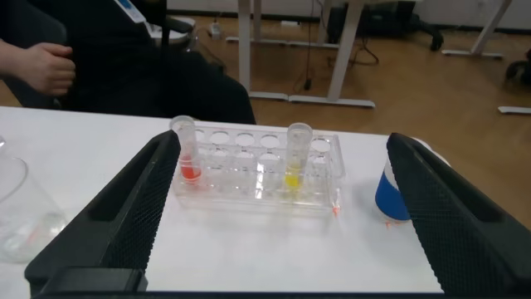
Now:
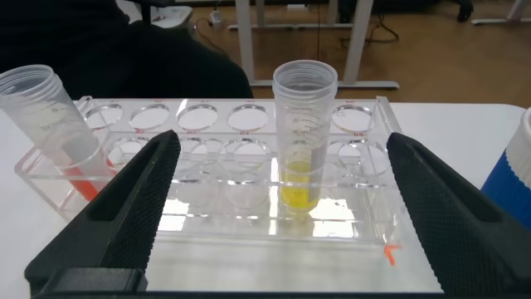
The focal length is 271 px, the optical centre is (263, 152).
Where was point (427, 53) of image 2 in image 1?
[402, 77]
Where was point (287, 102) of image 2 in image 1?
[291, 141]
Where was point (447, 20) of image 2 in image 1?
[422, 48]
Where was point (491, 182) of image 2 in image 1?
[381, 179]
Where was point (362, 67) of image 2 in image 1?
[344, 86]
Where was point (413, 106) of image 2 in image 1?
[360, 136]
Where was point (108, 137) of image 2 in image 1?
[199, 148]
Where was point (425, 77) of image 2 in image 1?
[397, 99]
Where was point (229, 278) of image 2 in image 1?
[256, 220]
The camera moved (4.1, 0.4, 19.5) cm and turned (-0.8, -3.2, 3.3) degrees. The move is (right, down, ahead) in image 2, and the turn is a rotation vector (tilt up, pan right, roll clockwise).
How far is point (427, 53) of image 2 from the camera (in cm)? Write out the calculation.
In image 1: (402, 77)
Lens distortion: small
Corrected for the turn = (402, 77) rotated by (0.8, 3.2, -3.3) degrees = (417, 62)
Parallax in x = 417 - 427 = -10 px
Pixels from centre = 417 - 263 = 154 px
Depth = (focal length * move right - pixels from centre * move ahead) / parallax = (271 * 4.1 - 154 * 19.5) / (-10) = (1111.1 - 3003) / (-10) = -1891.9 / (-10) = 189.2 cm
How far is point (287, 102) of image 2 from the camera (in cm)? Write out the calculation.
In image 1: (291, 141)
Lens distortion: small
Corrected for the turn = (291, 141) rotated by (0.8, 3.2, -3.3) degrees = (306, 135)
Parallax in y = 135 - 102 = 33 px
Pixels from centre = 135 - 152 = -17 px
Depth = (focal length * move down - pixels from centre * move ahead) / parallax = (271 * 0.4 - (-17) * 19.5) / 33 = (108.4 - (-331.5)) / 33 = 439.9 / 33 = 13.3 cm
